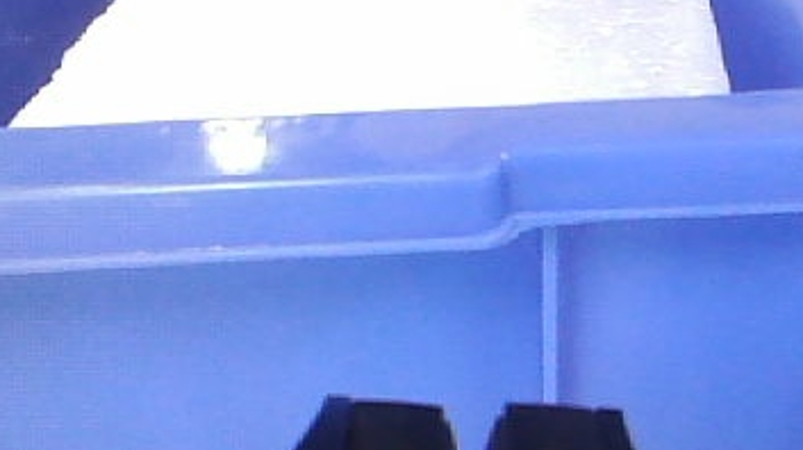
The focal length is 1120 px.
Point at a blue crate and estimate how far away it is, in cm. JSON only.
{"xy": [421, 355], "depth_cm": 21.3}
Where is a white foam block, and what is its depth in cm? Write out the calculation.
Location: (399, 21)
Edge pixels: (81, 38), (708, 11)
Span in the image = sqrt((708 - 81)**2 + (38 - 11)**2) = 628 px
Real span ~ 24.3 cm
Distance = focal length * real span / span in the image = 1120 * 24.3 / 628 = 43.3 cm
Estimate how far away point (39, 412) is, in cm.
22.2
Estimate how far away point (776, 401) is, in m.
0.227
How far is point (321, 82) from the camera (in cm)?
39.5
